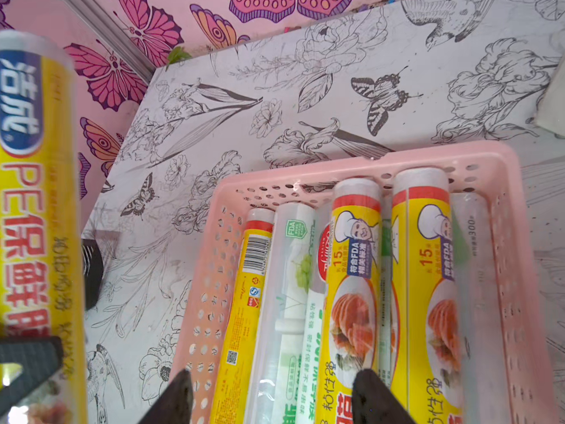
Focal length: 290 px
(1) Which way to the basket at column 402, row 159 from the tool tip, left or right?
A. left B. right
Solution: B.
(2) From the wrist camera view, how far is the held roll at column 29, row 217 from the fingertips?
A. 42.3 cm B. 13.0 cm C. 7.2 cm D. 23.4 cm
Solution: B.
(3) Determine the axial distance between the fingertips and the basket at column 402, row 159.
A. 16.0 cm B. 10.7 cm C. 24.0 cm D. 36.0 cm
Solution: A.
